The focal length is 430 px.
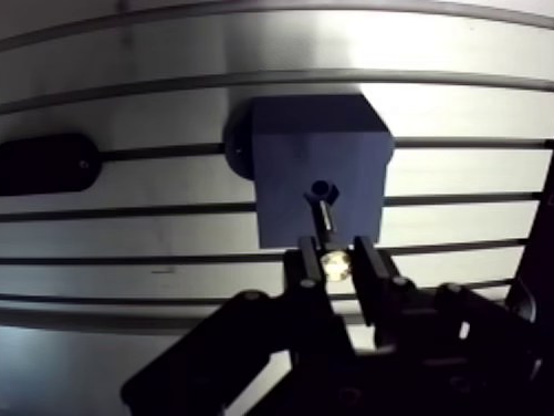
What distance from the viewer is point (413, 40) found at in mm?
259

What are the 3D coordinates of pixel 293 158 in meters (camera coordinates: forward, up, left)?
(0.229, 0.027, -0.009)

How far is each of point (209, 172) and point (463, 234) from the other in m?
0.221

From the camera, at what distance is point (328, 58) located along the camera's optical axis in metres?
0.266

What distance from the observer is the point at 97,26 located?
252mm

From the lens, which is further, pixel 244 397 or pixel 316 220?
pixel 244 397

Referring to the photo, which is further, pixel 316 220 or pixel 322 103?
pixel 322 103

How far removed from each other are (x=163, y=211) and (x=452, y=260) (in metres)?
0.256

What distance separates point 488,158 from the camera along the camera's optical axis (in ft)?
1.008

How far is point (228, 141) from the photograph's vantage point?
0.287 meters

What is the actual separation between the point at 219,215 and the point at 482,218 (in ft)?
0.732

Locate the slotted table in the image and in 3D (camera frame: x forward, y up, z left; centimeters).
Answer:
(125,51), at (25.8, 10.5, 10.1)

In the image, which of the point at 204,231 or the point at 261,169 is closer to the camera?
the point at 261,169

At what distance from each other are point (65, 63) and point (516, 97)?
13.08 inches

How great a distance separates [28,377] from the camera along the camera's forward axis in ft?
1.435

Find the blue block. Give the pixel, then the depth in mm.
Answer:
(313, 138), 223 mm

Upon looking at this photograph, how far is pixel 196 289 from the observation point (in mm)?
370

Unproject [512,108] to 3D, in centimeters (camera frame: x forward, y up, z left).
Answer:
(28.5, 7.6, -18.2)

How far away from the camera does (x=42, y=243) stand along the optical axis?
341mm
